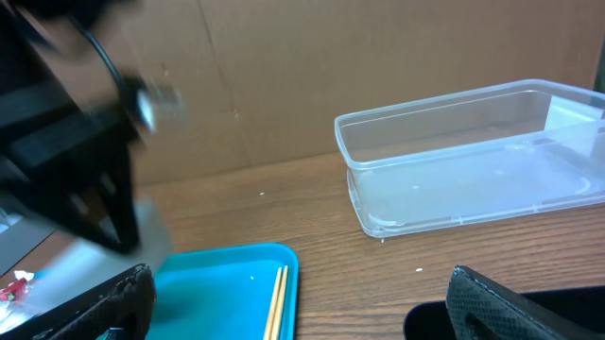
What's the camera's distance to the chopstick at (276,310)? (in meters) Answer: 0.302
To center the gripper on the chopstick at (276,310), go left or right? Answer: left
Please report the up or down distance, in the wrist camera image, between the gripper's pointing line and the chopstick at (276,310). (in meters) Positive means up. Answer: -0.181
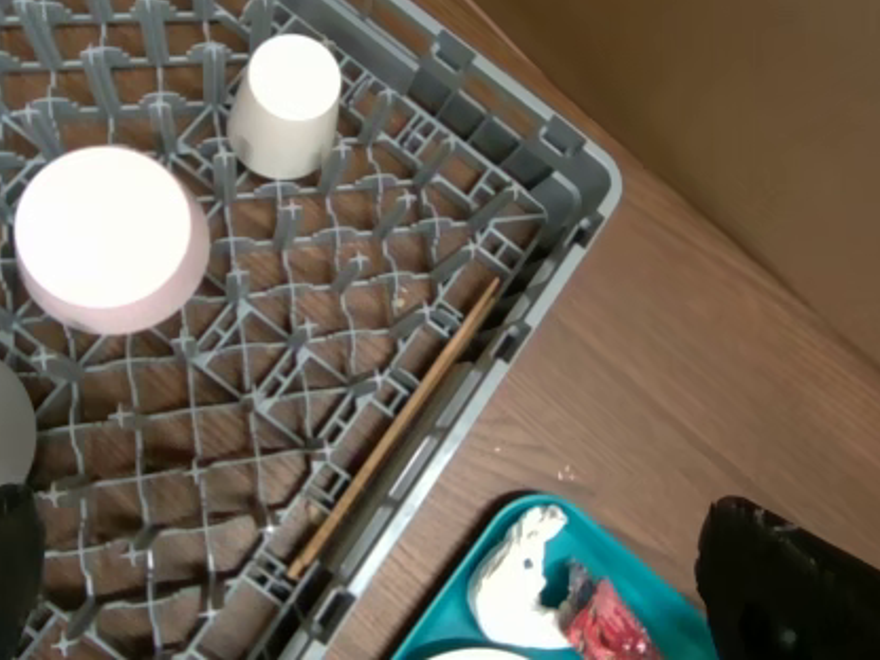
What's the camera's distance to the white cup at (284,113)? (in meters) Answer: 0.417
To center the gripper on the pink bowl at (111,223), go left or right? Answer: left
